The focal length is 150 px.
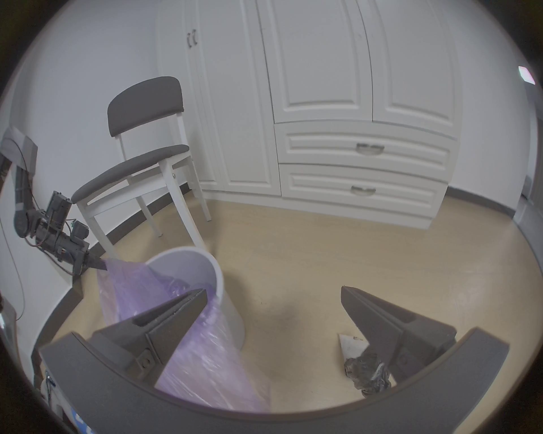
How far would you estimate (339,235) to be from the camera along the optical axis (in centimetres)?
60.5

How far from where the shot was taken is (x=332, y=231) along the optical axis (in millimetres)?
633

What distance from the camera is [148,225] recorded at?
872 mm

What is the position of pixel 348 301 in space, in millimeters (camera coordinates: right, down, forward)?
(50, 55, 81)

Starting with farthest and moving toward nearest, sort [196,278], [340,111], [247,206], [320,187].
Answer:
[247,206] → [320,187] → [340,111] → [196,278]

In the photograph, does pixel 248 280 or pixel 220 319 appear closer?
pixel 220 319

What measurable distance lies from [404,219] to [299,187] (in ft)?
1.797

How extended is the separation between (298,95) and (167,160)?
0.527m

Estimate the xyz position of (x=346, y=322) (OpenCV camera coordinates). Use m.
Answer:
(0.204, 0.284, 0.318)

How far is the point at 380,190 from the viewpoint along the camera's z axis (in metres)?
0.541

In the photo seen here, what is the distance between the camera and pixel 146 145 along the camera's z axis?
75.1 centimetres

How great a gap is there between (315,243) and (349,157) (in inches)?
14.93

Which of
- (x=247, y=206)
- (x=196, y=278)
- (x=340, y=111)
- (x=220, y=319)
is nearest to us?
(x=220, y=319)

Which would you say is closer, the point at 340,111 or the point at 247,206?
the point at 340,111

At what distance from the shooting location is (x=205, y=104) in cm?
63.1

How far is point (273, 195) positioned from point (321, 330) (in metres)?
0.663

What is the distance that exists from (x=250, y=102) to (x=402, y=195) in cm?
78.7

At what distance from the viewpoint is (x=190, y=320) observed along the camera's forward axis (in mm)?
65

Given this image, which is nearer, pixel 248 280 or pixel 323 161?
pixel 248 280

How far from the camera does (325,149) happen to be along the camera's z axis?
1.812 feet

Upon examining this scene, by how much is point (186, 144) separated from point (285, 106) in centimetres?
46.6

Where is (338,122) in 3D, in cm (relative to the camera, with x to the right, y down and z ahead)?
(25.7, -36.0, 47.0)

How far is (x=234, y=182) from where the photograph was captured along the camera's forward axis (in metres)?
0.872
